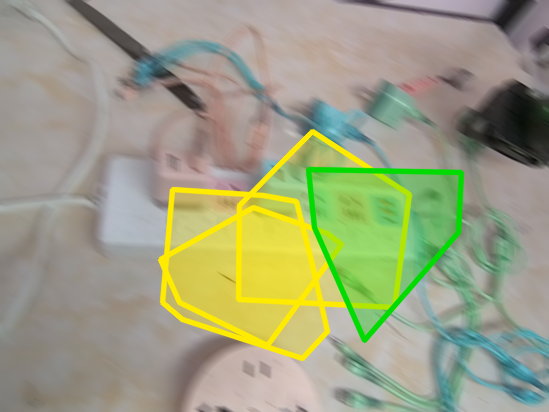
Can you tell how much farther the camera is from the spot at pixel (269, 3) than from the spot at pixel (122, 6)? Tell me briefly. Estimated 10.0 centimeters.
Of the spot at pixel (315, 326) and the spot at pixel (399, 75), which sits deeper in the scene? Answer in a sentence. The farther one is the spot at pixel (399, 75).
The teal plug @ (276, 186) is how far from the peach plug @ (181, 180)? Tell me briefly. Approximately 7.6 centimeters.
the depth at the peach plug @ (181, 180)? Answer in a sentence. I'd estimate 30.2 centimeters.
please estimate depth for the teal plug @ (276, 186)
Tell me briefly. Close to 32.6 centimeters.
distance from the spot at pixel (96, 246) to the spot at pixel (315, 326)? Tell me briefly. Close to 20.0 centimeters.
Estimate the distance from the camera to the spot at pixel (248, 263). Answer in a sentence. I'd say 36.6 centimeters.
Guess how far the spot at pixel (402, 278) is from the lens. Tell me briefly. 41.4 centimeters from the camera.
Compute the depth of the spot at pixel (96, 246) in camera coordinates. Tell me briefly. Around 33.2 centimeters.
